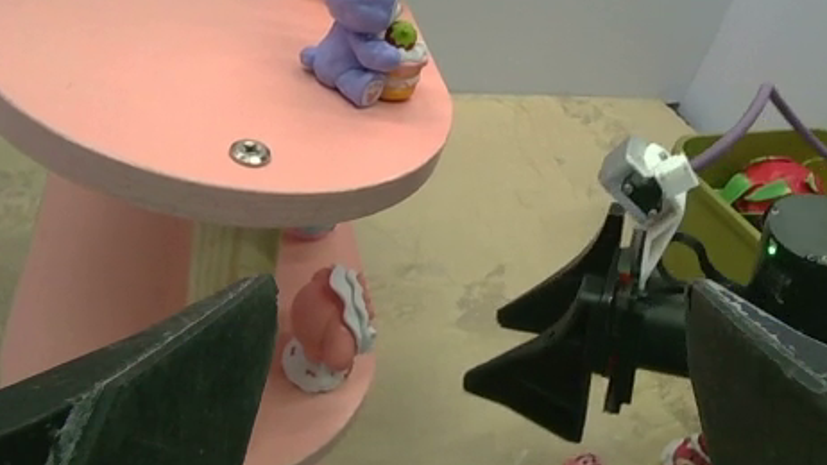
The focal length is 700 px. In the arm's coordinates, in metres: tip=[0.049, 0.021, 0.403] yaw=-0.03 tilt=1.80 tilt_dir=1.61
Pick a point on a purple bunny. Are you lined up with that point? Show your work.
Purple bunny: pixel (351, 61)
Where the gripper would land if it went straight down: (428, 421)
Error right in the picture ~ -0.049 m
Error up in the picture ~ 0.143 m
Picture right, in the arm's axes = (cos(yaw), sin(yaw)) = (cos(-0.03), sin(-0.03)) = (1.000, -0.030)
Picture up, in the arm's axes = (-sin(yaw), cos(yaw)) = (0.030, 1.000)
Move = error right * picture right + error up * picture up = -0.049 * (1.000, -0.030) + 0.143 * (0.030, 1.000) = (-0.045, 0.144) m
Goal = tip + move = (0.049, 0.021) + (-0.045, 0.144) = (0.004, 0.165) m
Length of the move = sqrt((-0.045)**2 + 0.144**2) = 0.151 m
Lined up (within 0.02 m)? 0.151 >= 0.02, so no
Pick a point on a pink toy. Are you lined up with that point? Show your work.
Pink toy: pixel (332, 321)
Where the gripper would land if it went straight down: (428, 421)
Error right in the picture ~ -0.034 m
Error up in the picture ~ 0.129 m
Picture right, in the arm's axes = (cos(yaw), sin(yaw)) = (cos(-0.03), sin(-0.03)) = (1.000, -0.030)
Picture up, in the arm's axes = (-sin(yaw), cos(yaw)) = (0.030, 1.000)
Move = error right * picture right + error up * picture up = -0.034 * (1.000, -0.030) + 0.129 * (0.030, 1.000) = (-0.030, 0.130) m
Goal = tip + move = (0.049, 0.021) + (-0.030, 0.130) = (0.019, 0.151) m
Length of the move = sqrt((-0.030)**2 + 0.130**2) = 0.133 m
Lined up (within 0.02 m)? 0.133 >= 0.02, so no
